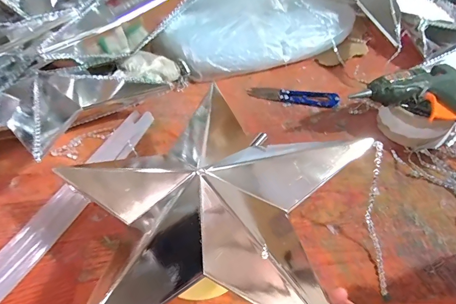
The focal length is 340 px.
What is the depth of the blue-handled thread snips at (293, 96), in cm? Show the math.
Edge pixels: (247, 93), (340, 100)
Actual span ~ 12.4 cm
Span in pixels = sqrt((340 - 247)**2 + (100 - 93)**2) = 93 px
Depth = focal length * actual span / span in pixels = 340 * 12.4 / 93 = 45.3 cm
